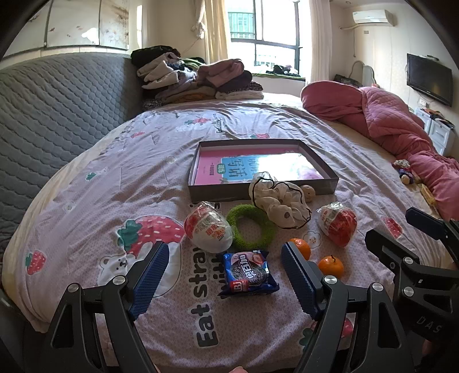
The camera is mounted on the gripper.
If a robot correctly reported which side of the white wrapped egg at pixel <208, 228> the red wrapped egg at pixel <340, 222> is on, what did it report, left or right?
right
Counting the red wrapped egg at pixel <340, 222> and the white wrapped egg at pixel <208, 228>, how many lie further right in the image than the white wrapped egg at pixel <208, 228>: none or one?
one
